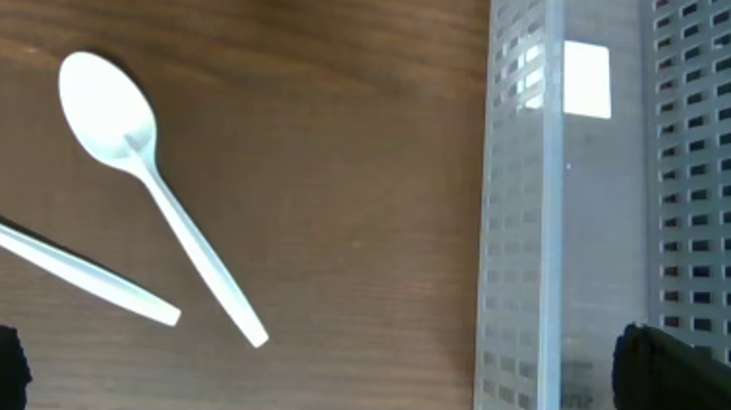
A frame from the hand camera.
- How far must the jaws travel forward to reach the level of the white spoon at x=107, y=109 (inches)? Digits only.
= 8.6
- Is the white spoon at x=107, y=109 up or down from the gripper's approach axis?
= down
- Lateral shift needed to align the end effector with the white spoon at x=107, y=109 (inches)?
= left 4.0
